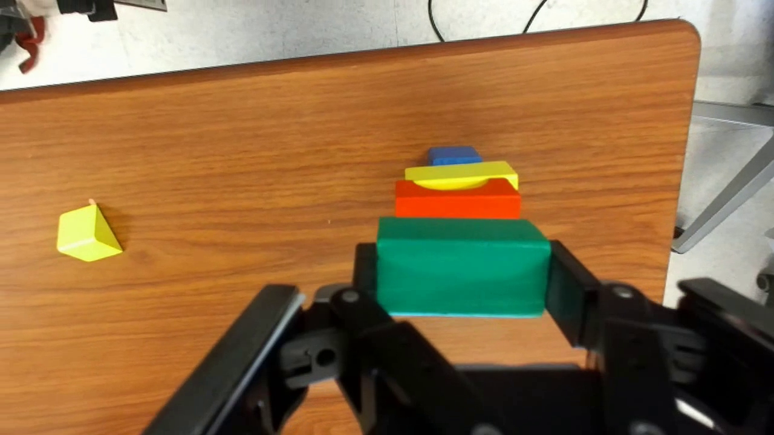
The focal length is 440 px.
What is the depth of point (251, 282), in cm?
33.6
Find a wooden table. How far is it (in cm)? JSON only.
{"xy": [242, 151], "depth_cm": 29.9}
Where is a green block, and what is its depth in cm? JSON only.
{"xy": [462, 275], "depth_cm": 15.3}
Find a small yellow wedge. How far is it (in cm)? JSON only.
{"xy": [84, 235], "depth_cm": 30.2}
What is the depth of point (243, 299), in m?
0.342
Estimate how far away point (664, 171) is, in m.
0.309
